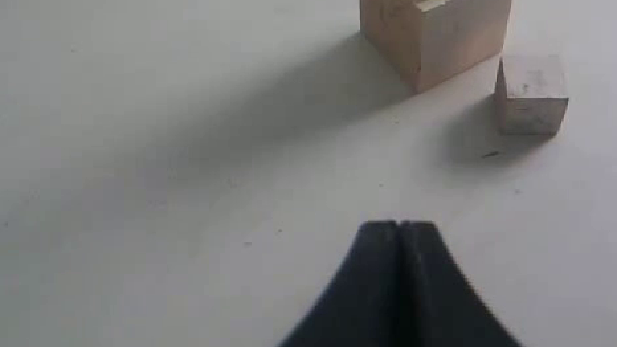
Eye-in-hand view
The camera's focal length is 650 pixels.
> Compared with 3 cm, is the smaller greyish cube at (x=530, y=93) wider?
yes
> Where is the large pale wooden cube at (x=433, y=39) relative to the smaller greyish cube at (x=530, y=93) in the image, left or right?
left
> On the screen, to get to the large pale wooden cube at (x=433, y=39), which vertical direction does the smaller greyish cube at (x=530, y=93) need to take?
up
